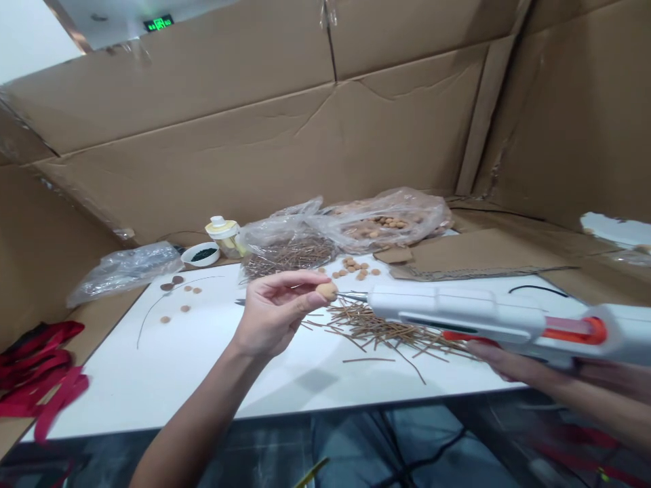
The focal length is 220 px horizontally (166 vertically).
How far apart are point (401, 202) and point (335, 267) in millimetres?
241

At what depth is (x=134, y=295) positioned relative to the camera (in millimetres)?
537

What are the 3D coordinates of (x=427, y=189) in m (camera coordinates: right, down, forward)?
(0.316, -0.233, 0.753)

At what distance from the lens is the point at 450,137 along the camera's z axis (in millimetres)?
633

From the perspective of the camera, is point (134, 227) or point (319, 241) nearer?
point (319, 241)

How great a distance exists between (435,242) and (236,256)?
536 mm

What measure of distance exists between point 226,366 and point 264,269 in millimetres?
332

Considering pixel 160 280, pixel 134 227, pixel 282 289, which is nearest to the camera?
pixel 282 289

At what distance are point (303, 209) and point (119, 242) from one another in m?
0.672

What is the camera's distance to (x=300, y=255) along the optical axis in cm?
52.2

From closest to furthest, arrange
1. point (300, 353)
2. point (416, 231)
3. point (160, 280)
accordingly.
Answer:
point (300, 353) → point (416, 231) → point (160, 280)

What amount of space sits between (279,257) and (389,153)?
1.604 feet

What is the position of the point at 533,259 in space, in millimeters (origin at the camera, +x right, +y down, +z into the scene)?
(378, 38, 472)

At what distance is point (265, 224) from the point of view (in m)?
0.496

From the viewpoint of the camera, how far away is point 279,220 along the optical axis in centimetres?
50.4

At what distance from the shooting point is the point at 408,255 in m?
0.512

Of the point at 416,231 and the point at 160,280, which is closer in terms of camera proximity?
the point at 416,231

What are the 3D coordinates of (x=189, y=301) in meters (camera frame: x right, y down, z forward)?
(-0.330, 0.188, 0.488)

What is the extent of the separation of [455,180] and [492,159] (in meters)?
0.104

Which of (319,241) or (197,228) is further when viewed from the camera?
(197,228)

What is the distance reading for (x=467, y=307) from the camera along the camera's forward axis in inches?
4.72

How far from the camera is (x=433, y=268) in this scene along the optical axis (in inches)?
19.09

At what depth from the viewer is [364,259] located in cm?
54.3
